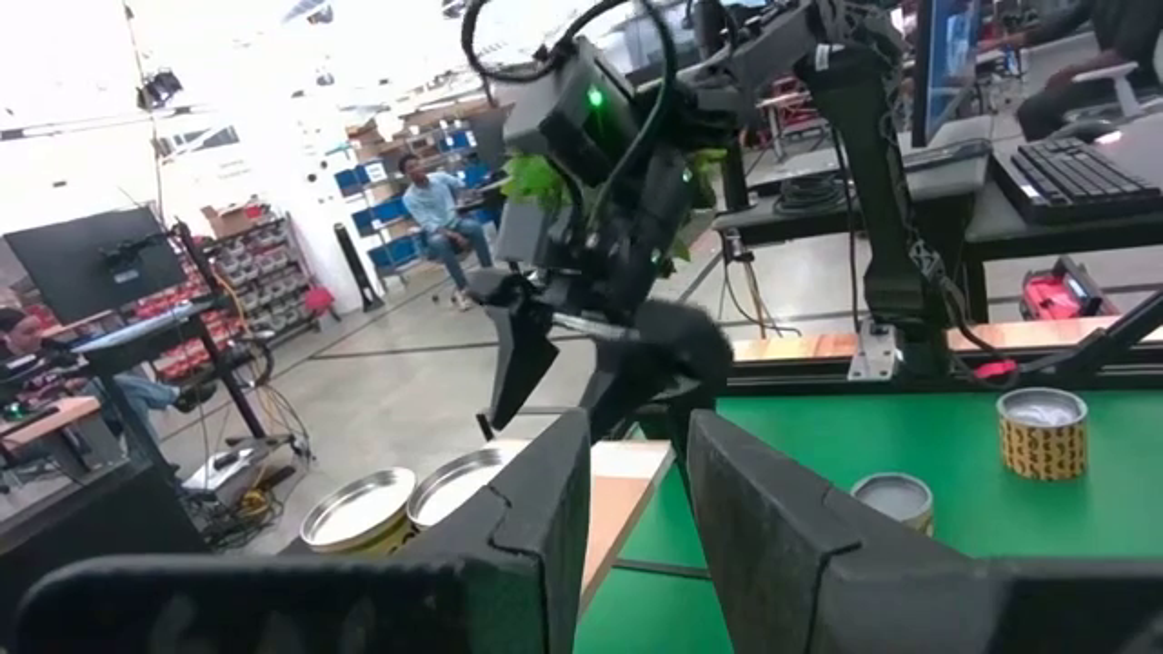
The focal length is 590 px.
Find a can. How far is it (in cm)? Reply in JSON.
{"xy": [1040, 411], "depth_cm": 54.8}
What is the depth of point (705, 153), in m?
0.390
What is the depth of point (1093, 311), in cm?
151.9
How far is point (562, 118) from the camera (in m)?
0.326
